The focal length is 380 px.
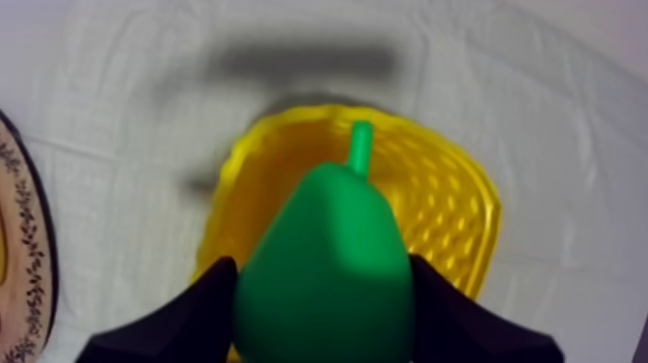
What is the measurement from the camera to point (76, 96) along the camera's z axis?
0.837 ft

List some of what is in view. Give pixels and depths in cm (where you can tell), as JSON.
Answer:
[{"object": "pear", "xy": [323, 275]}, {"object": "yellow basket", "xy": [452, 208], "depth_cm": 26.5}]

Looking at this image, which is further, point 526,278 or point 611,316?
point 611,316

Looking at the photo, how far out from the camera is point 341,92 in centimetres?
30.1

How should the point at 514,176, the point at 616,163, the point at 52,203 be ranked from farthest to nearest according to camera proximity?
the point at 616,163 → the point at 514,176 → the point at 52,203

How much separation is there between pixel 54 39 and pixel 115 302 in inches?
9.44

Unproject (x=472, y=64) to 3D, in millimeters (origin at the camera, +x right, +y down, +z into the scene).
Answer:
(130, -112, 324)

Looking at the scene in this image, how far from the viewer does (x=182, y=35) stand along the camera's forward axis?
271 millimetres

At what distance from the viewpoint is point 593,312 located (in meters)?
0.387

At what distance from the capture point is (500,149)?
0.335 m

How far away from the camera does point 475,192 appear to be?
23.8 centimetres

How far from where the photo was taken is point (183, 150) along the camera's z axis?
0.279m

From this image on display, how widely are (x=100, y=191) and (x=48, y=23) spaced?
0.166m

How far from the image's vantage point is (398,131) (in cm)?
21.9

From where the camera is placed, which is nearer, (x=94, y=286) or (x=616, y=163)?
(x=94, y=286)

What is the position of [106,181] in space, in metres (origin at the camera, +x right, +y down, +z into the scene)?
(-0.187, -0.002, 0.266)

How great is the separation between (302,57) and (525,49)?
0.754ft

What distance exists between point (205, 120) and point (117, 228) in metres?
0.117
